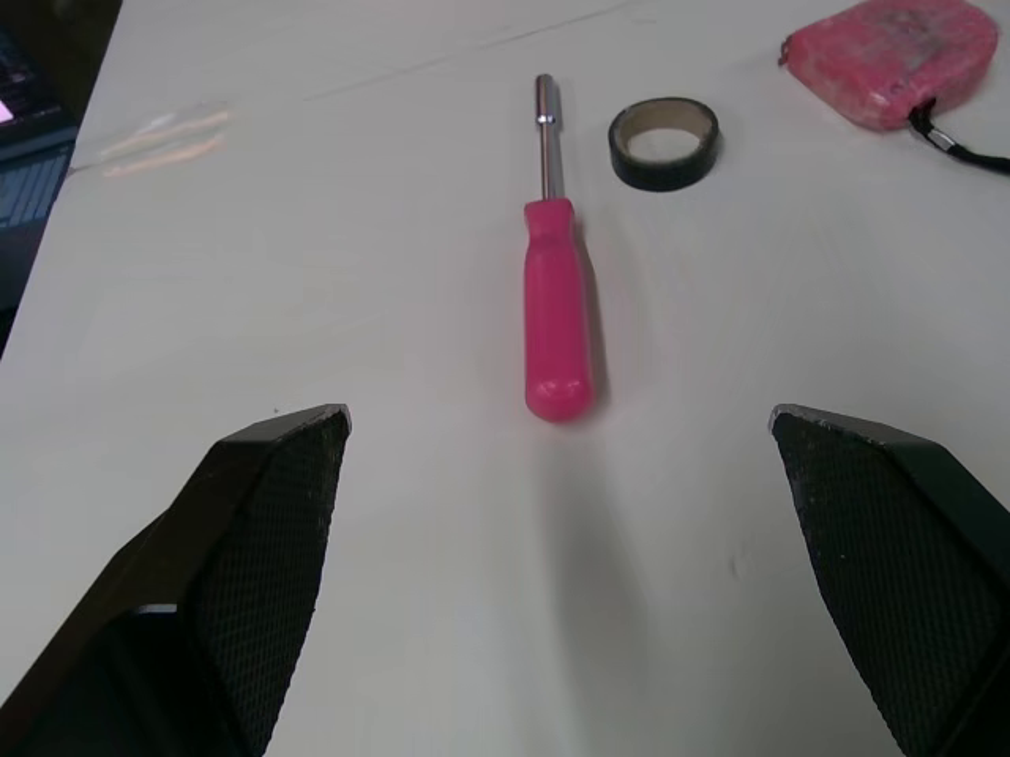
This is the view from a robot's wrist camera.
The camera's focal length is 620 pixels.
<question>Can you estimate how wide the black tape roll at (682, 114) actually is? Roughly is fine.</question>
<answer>~4 cm.</answer>
